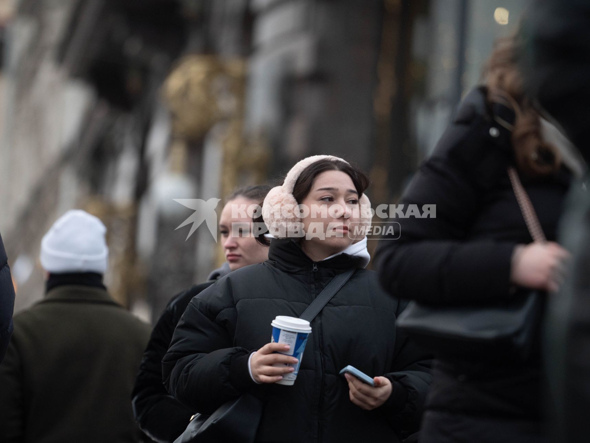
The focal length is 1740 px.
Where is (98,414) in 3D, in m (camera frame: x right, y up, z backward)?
(-0.89, -0.87, -7.89)

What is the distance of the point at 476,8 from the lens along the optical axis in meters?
12.8

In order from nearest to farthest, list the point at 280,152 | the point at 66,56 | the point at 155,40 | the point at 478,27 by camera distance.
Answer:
the point at 478,27, the point at 280,152, the point at 155,40, the point at 66,56

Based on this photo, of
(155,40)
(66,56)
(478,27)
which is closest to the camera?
(478,27)

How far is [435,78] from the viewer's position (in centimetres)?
1368

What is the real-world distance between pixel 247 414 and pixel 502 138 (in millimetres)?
1665

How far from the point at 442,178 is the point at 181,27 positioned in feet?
77.0

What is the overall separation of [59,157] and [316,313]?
38.8 meters

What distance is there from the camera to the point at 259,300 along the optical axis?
5.45 m

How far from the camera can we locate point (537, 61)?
2.82 metres

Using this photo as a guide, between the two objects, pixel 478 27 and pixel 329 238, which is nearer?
pixel 329 238

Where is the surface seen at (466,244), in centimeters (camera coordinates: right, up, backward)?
(37, -5, -371)

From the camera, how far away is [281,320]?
4.93 m

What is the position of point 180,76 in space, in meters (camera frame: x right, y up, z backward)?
(-1.30, 1.66, -19.88)

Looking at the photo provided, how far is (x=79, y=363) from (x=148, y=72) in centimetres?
2459

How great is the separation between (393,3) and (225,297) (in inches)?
382

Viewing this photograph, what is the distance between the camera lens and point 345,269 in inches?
225

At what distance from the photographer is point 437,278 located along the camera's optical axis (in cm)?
369

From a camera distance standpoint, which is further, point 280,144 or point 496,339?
point 280,144

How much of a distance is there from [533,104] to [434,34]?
10.0 meters

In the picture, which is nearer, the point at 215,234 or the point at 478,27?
the point at 478,27

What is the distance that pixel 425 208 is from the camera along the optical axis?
392cm

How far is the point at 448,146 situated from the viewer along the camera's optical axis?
3.91 metres
